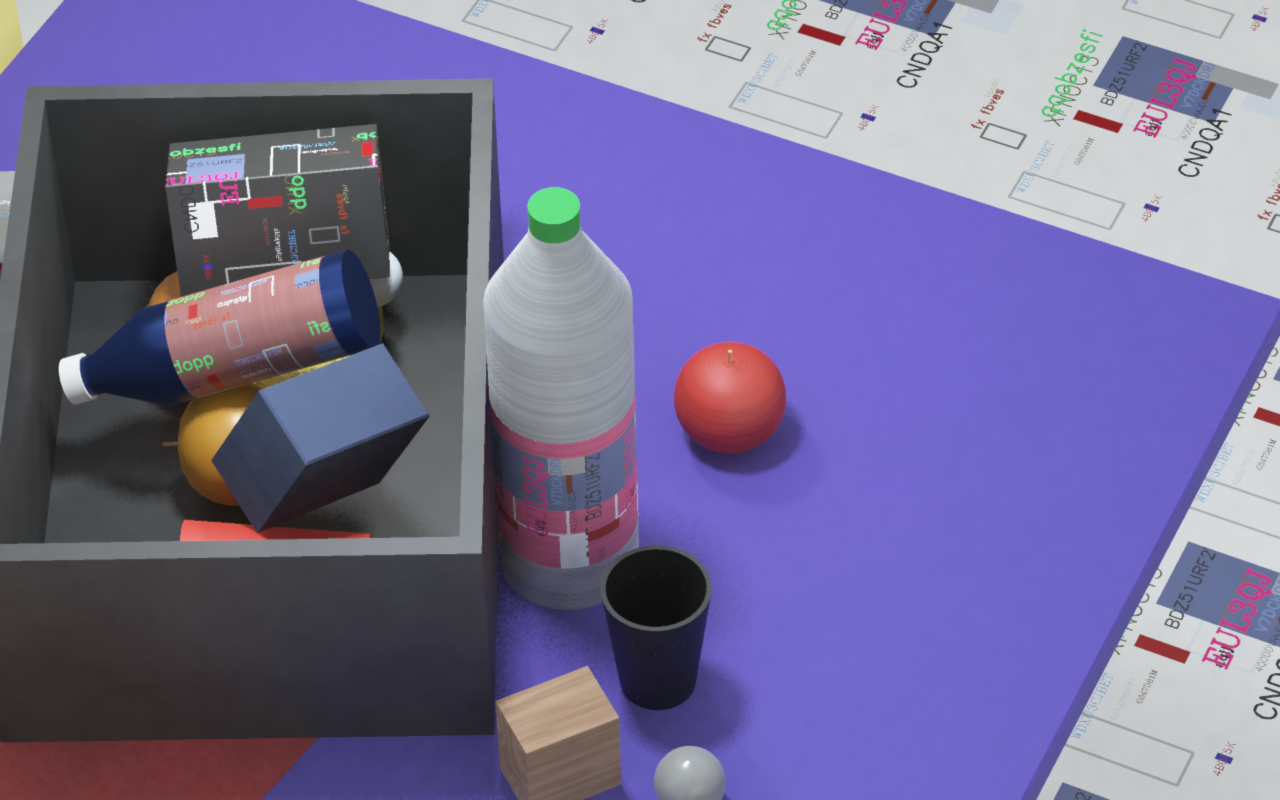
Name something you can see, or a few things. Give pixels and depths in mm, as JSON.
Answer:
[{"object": "bottle", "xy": [233, 335], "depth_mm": 2561}, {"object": "ball", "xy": [689, 775], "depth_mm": 2449}]

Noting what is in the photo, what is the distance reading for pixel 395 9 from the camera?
4.29 meters

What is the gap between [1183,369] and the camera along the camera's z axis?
8.915 ft

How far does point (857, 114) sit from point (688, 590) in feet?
5.63

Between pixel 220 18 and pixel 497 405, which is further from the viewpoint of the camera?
pixel 220 18

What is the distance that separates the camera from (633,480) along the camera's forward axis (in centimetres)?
254.5

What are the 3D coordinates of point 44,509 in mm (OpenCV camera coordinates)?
(-377, 69, 2630)

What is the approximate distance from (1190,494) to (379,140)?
0.57 m

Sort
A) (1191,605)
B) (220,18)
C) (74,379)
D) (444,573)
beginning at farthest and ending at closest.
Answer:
(1191,605)
(220,18)
(74,379)
(444,573)

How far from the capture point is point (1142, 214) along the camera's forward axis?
13.353ft

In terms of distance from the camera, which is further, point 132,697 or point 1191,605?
point 1191,605

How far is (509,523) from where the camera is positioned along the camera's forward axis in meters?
2.55

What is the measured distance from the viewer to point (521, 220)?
282.1 cm

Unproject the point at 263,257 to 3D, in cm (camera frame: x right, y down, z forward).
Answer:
(-23.9, -9.0, 263.3)

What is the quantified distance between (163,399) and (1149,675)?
1.35 m

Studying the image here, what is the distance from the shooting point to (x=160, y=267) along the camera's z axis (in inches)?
109.22

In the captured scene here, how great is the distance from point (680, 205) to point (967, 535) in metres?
0.35

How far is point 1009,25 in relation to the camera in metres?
4.26
